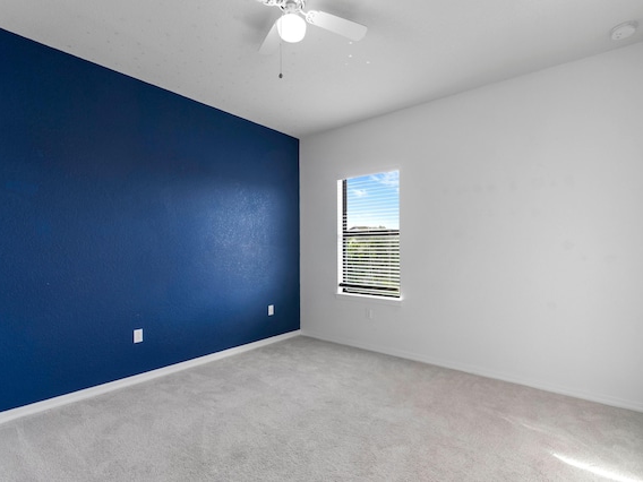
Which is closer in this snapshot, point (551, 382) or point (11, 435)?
point (11, 435)

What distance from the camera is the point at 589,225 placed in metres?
2.71

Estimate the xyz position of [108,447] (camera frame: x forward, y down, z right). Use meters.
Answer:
(2.16, 1.25, -1.29)

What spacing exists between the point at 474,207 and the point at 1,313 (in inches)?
153

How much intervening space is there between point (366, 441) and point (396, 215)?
243 centimetres

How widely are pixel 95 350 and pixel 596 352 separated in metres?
4.03

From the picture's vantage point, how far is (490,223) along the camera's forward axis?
323 centimetres

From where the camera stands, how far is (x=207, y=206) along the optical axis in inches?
151

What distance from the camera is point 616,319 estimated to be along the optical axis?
2600 mm

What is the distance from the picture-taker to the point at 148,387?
3080mm

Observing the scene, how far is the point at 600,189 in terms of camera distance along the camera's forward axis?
8.73ft

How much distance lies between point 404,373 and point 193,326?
218cm

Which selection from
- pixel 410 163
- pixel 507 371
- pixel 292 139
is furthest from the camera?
pixel 292 139

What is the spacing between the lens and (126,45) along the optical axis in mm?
2706

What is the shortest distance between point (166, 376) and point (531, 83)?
422 centimetres

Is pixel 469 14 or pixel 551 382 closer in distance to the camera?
pixel 469 14

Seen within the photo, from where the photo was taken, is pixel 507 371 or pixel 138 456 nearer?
pixel 138 456

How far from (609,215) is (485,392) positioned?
170 centimetres

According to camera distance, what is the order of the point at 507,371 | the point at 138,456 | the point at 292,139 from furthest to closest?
the point at 292,139, the point at 507,371, the point at 138,456

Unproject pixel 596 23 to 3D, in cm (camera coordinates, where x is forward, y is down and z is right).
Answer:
(231, -147, 185)

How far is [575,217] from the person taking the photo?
9.08ft

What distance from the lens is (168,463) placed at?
1995 millimetres

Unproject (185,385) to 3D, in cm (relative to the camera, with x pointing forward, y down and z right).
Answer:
(312, 127, -119)
